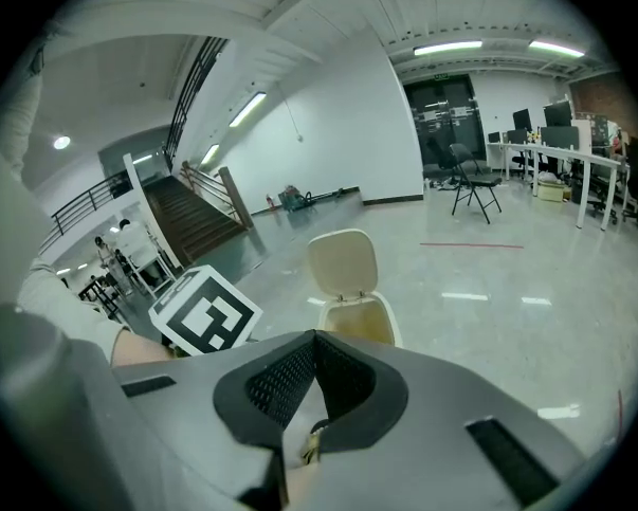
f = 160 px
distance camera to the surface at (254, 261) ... 4.4 ft
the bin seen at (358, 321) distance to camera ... 1.8 ft
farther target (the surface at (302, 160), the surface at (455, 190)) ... the surface at (302, 160)
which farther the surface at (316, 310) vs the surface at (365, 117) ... the surface at (365, 117)
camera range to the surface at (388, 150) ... 6.9 ft
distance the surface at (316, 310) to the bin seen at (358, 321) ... 1.7 ft
